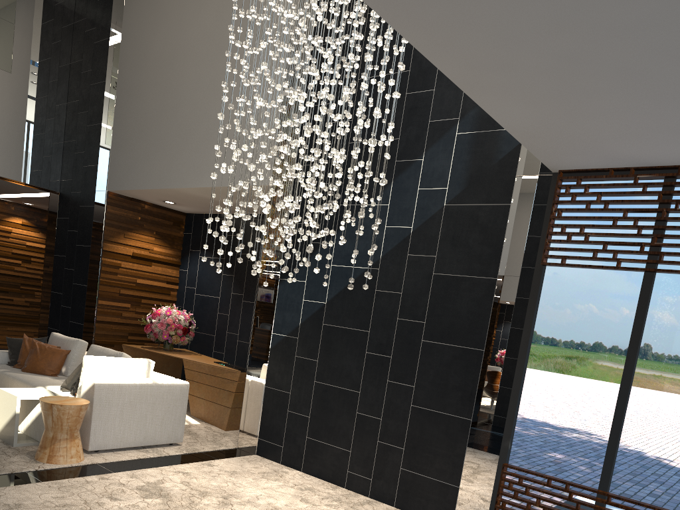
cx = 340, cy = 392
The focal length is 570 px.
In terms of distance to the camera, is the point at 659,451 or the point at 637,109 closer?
the point at 637,109

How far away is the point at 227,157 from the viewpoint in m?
6.31

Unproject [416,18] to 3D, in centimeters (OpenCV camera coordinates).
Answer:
(31, -152, 233)

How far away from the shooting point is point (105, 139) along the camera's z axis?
7.85 meters

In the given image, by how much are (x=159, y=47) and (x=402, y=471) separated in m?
6.04

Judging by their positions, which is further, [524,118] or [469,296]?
[469,296]

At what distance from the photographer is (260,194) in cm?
425

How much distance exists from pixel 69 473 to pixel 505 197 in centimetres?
407

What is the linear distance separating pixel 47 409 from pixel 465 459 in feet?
11.3

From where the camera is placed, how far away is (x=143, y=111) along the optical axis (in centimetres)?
729

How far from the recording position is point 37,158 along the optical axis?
8.33 meters

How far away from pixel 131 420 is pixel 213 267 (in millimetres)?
3665

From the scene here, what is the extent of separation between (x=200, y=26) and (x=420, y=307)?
4.51m

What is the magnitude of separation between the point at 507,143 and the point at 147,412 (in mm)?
3966

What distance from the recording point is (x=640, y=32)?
219cm

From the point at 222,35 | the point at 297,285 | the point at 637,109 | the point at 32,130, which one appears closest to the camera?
the point at 637,109

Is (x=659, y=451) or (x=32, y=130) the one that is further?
(x=32, y=130)

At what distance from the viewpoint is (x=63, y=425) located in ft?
15.7

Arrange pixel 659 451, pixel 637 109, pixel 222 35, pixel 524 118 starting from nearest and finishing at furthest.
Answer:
1. pixel 637 109
2. pixel 524 118
3. pixel 659 451
4. pixel 222 35

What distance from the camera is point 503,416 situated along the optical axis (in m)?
4.38

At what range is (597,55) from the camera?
2405 millimetres

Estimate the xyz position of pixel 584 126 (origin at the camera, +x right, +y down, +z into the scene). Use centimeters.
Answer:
(136, -147, 317)

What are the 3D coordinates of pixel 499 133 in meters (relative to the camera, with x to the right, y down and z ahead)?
(1.22, -1.98, 4.38)
